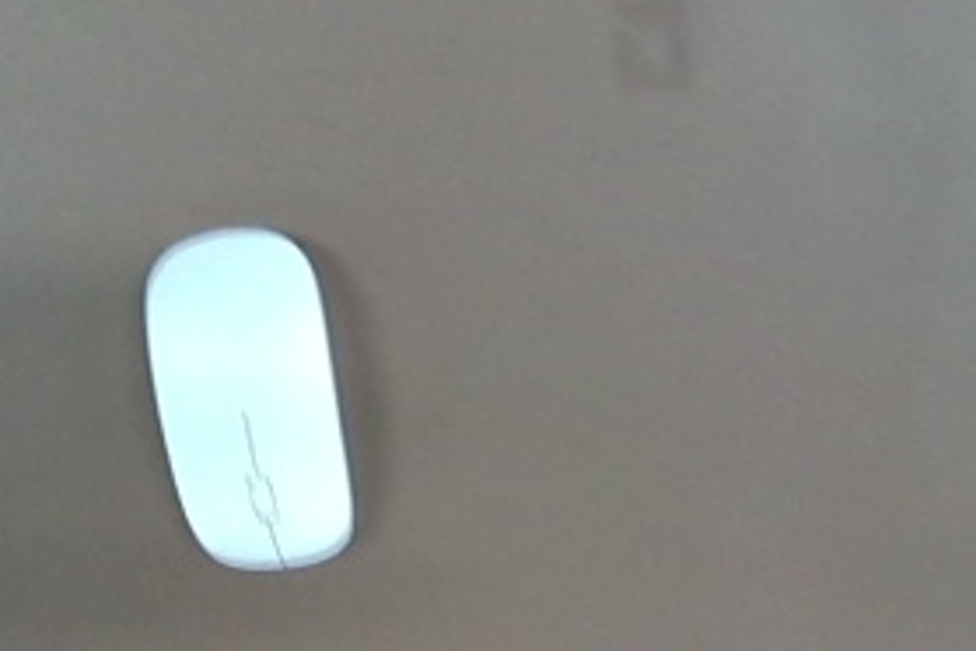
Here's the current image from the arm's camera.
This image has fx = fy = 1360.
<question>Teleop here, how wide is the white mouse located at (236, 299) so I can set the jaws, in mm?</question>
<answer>It measures about 59 mm.</answer>
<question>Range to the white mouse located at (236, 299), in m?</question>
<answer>Roughly 0.443 m.</answer>
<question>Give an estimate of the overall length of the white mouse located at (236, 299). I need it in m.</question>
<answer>Roughly 0.115 m at its longest.</answer>
